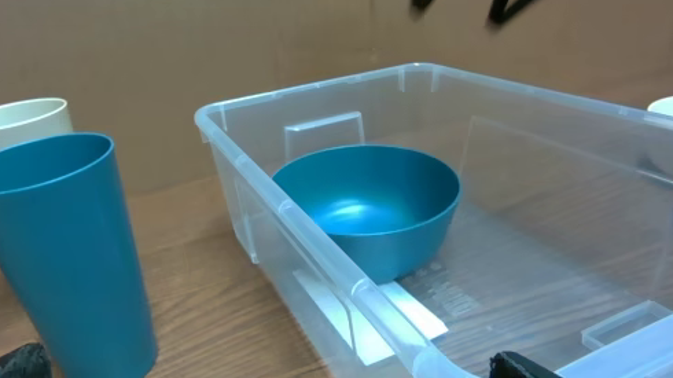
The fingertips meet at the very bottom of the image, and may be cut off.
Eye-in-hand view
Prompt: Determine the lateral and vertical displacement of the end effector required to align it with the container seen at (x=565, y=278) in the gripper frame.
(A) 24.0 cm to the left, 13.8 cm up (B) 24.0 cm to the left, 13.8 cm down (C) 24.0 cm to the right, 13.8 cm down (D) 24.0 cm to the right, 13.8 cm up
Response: C

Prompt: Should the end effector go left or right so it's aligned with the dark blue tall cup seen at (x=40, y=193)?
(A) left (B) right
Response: A

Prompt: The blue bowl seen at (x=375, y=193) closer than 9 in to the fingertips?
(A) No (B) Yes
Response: A

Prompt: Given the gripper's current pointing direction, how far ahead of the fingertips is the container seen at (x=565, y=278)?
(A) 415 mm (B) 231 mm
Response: B

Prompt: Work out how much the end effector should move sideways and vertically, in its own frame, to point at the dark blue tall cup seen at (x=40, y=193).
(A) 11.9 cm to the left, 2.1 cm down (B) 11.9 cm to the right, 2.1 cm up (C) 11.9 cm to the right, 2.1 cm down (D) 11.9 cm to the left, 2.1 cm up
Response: A

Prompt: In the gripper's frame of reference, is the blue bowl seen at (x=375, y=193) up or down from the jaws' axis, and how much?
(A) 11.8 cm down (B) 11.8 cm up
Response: A

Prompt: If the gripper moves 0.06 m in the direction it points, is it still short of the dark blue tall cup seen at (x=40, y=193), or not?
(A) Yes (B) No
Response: A

